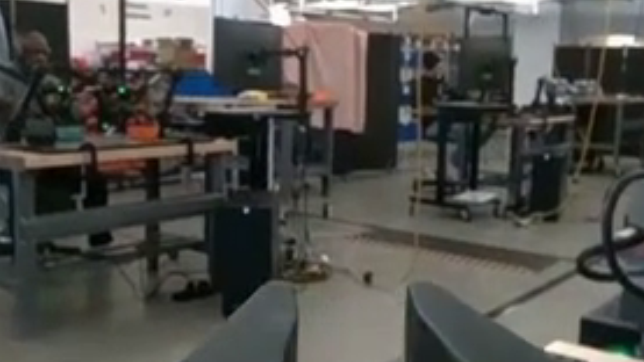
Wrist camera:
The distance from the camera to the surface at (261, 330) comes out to eight centimetres.
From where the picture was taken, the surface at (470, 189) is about six hundred three centimetres away.
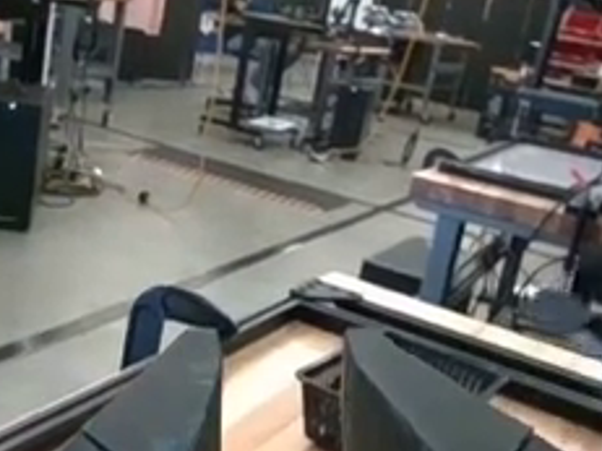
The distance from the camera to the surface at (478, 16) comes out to five hundred eighty-four centimetres.
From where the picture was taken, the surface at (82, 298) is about three hundred seventeen centimetres away.
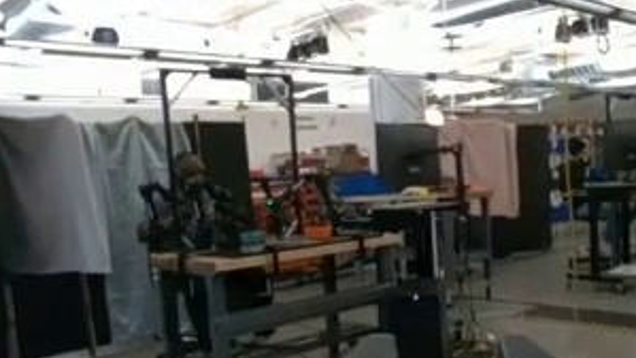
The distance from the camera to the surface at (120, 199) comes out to five hundred sixty centimetres.
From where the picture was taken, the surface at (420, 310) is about three hundred eighty-five centimetres away.
